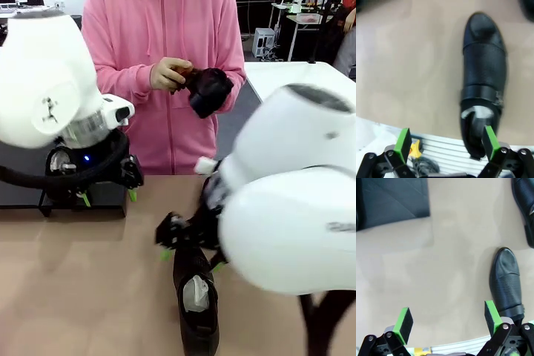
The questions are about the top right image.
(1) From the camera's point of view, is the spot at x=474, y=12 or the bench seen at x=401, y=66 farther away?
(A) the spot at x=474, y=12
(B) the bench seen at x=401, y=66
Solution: (B) the bench seen at x=401, y=66
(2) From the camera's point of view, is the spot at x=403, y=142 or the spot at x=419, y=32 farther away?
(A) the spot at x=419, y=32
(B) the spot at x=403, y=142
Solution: (A) the spot at x=419, y=32
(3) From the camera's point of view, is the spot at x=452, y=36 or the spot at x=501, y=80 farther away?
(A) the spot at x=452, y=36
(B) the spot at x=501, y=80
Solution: (A) the spot at x=452, y=36
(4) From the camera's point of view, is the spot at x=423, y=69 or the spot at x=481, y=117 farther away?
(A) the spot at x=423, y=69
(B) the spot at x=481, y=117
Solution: (A) the spot at x=423, y=69
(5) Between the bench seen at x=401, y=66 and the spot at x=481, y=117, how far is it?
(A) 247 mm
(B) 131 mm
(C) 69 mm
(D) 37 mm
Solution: (A) 247 mm
